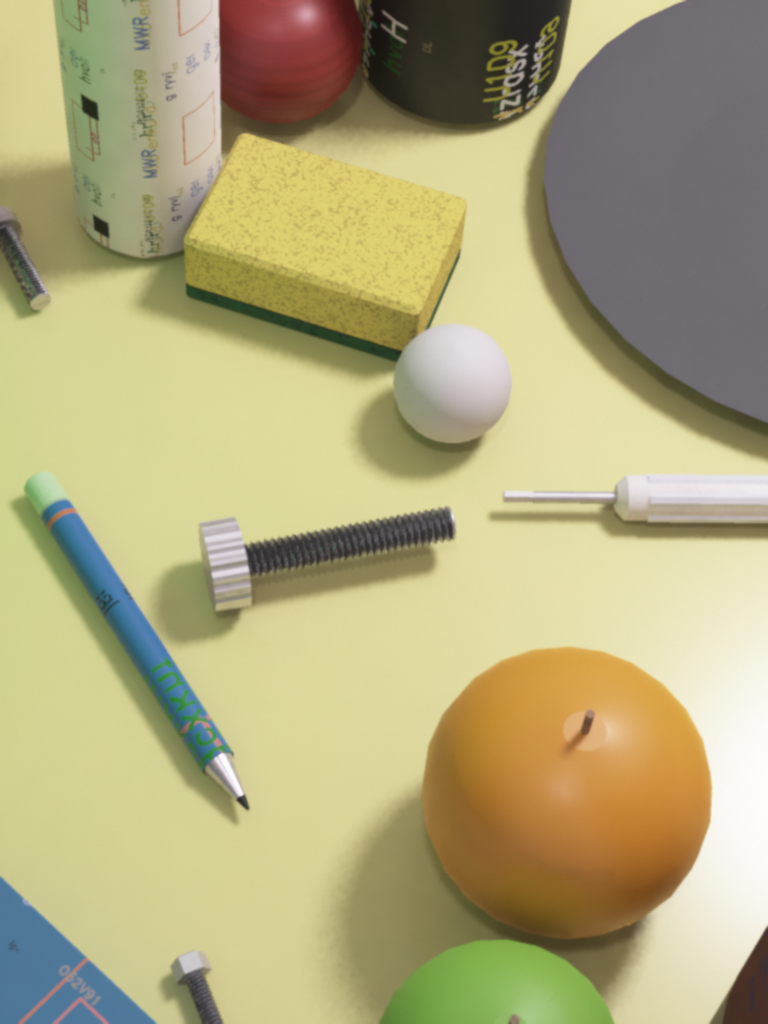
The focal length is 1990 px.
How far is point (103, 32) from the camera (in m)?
0.621
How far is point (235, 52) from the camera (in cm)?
71.4
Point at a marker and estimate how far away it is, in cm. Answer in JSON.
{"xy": [135, 634], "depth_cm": 62.0}
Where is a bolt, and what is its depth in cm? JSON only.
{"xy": [306, 548], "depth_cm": 63.1}
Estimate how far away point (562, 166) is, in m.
0.733
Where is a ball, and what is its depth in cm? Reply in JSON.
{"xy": [452, 383], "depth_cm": 64.9}
